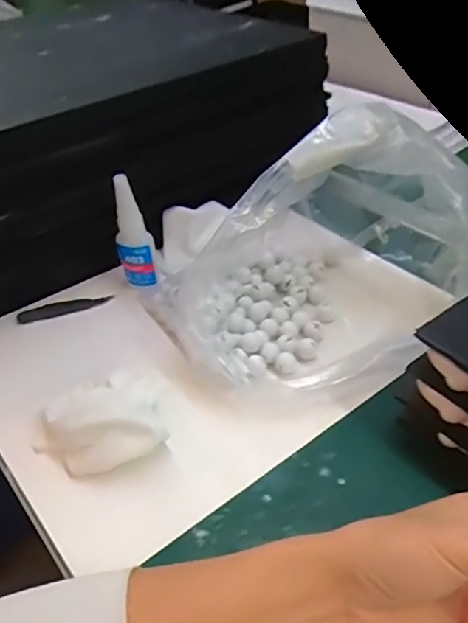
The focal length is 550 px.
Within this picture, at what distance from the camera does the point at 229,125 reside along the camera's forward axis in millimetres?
599

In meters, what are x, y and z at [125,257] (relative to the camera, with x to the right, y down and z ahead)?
(-0.101, -0.049, 0.510)

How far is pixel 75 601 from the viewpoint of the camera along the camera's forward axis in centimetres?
25.7

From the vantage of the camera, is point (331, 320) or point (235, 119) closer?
point (331, 320)

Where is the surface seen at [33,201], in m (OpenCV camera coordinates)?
(-0.166, -0.090, 0.461)

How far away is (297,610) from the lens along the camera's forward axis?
0.237 m

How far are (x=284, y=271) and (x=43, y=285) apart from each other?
222 millimetres

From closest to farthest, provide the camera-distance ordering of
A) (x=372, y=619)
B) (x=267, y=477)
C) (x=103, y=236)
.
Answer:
(x=372, y=619) < (x=267, y=477) < (x=103, y=236)

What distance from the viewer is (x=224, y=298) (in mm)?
465

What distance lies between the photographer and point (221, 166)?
0.620m

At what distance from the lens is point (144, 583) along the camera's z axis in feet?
0.844

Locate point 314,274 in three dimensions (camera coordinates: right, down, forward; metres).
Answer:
(0.075, -0.033, 0.513)

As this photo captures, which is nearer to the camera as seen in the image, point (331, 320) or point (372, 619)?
point (372, 619)

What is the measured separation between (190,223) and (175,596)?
387 mm

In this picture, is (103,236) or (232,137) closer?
(103,236)

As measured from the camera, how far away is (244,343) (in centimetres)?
43.3

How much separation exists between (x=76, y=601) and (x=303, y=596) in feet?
0.366

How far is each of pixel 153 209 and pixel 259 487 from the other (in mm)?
306

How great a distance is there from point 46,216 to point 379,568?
15.15 inches

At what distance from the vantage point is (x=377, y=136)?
41.6cm

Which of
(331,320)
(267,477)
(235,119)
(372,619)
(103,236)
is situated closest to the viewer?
(372,619)

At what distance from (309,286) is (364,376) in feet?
0.394

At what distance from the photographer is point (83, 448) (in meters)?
0.358
